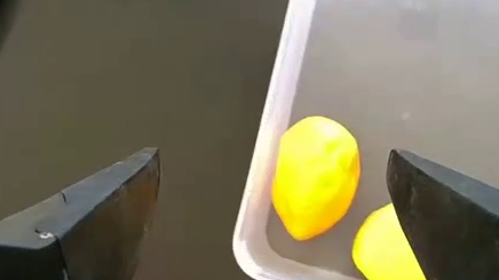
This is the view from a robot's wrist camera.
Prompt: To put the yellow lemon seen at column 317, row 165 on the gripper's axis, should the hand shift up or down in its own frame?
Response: down

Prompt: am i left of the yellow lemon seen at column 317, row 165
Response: Yes.

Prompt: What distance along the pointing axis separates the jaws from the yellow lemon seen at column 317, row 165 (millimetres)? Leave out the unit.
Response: 101

